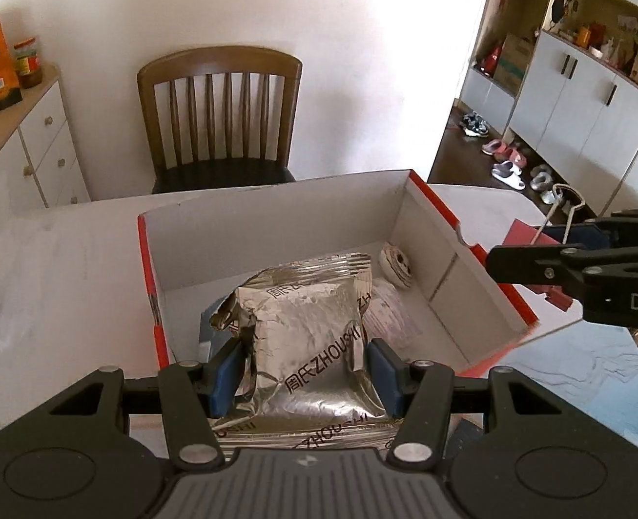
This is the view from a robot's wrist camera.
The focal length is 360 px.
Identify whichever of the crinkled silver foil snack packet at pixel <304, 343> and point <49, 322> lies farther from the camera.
point <49, 322>
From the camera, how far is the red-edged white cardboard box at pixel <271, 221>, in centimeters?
around 35 cm
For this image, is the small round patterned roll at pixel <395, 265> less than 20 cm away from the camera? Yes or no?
no
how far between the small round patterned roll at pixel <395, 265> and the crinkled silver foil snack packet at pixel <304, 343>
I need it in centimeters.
around 26 cm
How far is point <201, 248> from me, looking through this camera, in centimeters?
around 34 cm
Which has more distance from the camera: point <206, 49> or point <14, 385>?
point <206, 49>
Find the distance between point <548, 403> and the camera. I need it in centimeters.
around 7 cm
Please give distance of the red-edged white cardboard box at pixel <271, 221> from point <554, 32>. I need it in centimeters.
around 258 cm
